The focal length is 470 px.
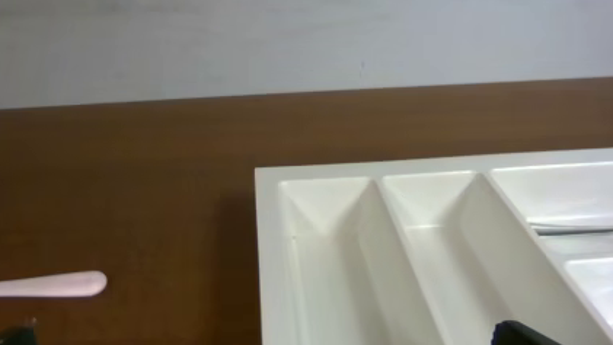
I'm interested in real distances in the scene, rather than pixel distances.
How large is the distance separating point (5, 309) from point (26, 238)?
79 mm

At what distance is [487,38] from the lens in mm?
616

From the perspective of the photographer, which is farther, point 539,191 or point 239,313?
point 539,191

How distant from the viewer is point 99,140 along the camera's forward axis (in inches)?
20.23

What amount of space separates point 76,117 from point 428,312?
1.576 ft

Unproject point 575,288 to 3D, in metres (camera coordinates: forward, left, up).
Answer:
(0.274, -0.150, -0.065)

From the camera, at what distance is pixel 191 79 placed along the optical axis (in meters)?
0.597

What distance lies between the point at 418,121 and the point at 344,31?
0.147 metres

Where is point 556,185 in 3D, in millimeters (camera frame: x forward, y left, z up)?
(391, -198, -11)

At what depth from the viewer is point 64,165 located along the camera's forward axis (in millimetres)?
469

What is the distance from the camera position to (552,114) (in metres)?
0.566

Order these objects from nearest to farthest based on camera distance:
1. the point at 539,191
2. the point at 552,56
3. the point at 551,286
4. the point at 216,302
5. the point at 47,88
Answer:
1. the point at 551,286
2. the point at 216,302
3. the point at 539,191
4. the point at 47,88
5. the point at 552,56

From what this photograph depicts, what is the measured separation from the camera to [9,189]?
1.420 feet

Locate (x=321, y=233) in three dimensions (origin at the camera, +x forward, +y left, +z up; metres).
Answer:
(0.382, -0.011, -0.049)

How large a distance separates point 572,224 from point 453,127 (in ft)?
0.582

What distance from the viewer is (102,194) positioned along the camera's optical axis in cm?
42.7

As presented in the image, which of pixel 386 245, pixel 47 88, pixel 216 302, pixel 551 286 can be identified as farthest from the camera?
pixel 47 88

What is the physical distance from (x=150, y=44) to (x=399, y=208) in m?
0.374

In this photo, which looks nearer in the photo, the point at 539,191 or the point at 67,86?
the point at 539,191

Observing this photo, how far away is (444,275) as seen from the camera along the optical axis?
0.350 meters

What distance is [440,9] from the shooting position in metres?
0.592

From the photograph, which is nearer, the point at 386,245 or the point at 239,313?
the point at 239,313

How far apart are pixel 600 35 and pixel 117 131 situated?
0.614 meters
